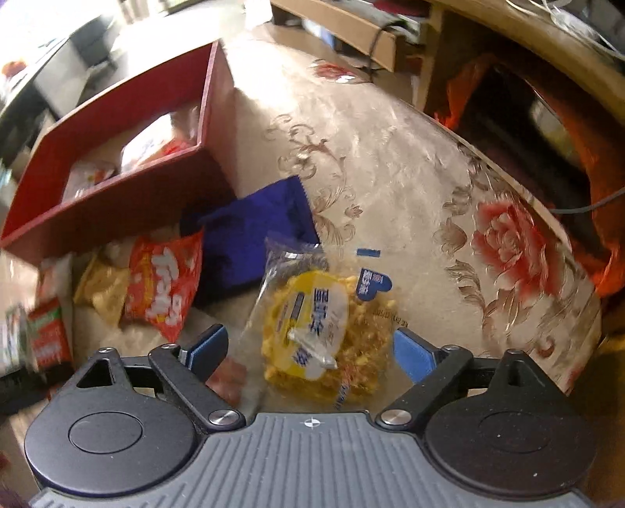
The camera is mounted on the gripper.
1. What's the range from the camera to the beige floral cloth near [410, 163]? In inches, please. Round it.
around 8 inches
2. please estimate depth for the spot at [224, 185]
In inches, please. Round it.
around 8 inches
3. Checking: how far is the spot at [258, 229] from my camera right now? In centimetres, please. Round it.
around 20 centimetres
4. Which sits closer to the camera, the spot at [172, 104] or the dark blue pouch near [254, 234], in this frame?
the dark blue pouch near [254, 234]
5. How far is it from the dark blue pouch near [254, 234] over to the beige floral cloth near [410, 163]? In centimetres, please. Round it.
around 13 centimetres
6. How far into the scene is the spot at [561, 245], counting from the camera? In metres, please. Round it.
around 0.17 metres
